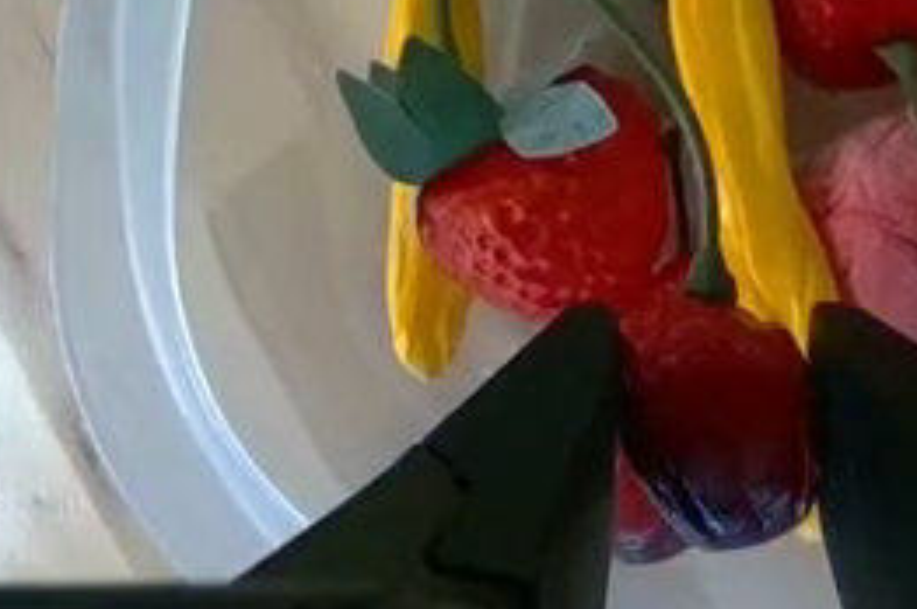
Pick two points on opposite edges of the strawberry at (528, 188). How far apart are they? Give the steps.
True span ≈ 3.4 cm
Endpoints: (384, 166), (674, 211)
Span in the image = √((674 - 384)² + (211 - 166)²) = 293 px
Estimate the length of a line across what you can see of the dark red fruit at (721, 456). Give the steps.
True span ≈ 2.1 cm
Endpoints: (712, 303), (727, 548)
Span in the image = √((727 - 712)² + (548 - 303)²) = 245 px
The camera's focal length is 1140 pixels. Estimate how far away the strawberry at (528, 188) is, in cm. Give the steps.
Distance from the camera = focal length × true span / span in the image = 1140 × 3.4 / 293 = 13.2 cm
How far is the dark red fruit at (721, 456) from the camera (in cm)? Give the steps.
Distance from the camera = focal length × true span / span in the image = 1140 × 2.1 / 245 = 9.8 cm
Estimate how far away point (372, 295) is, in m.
0.170
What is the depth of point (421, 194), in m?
0.133
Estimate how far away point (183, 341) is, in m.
0.180
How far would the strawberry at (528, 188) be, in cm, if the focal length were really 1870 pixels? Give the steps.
Distance from the camera = focal length × true span / span in the image = 1870 × 3.4 / 293 = 21.7 cm
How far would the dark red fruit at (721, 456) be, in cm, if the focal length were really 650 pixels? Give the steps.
Distance from the camera = focal length × true span / span in the image = 650 × 2.1 / 245 = 5.6 cm
